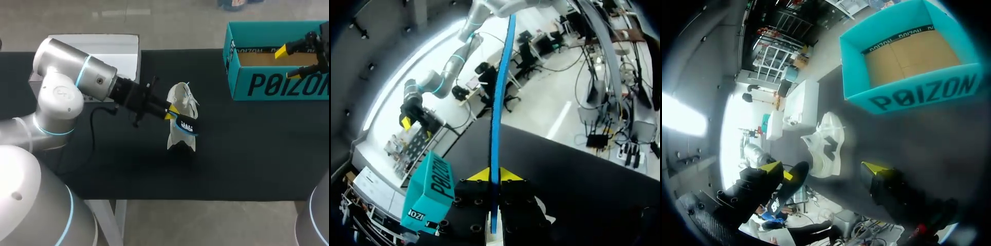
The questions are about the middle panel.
What's the depth of the insole at pixel [495, 98] in this frame? (in cm) ~9 centimetres
Could you figure out which of the surface at [568, 120] and the surface at [527, 61] is farther away? the surface at [527, 61]
For this image, determine the depth of the surface at [487, 94]. (in cm) ~221 centimetres
What is the direct line distance between the insole at pixel [495, 98] and the surface at [506, 74]? (in cm) ~2 centimetres
Pick the nearer of the surface at [448, 123] and the surface at [550, 129]. the surface at [550, 129]
Give the depth of the surface at [465, 78] relative to the camera. (in cm) ~299 centimetres
The surface at [568, 120] from the surface at [487, 94], distance? (in cm) ~153 centimetres
Is the surface at [506, 74] more distant from the camera than 6 centimetres? Write 1 for yes and 0 for no. 1
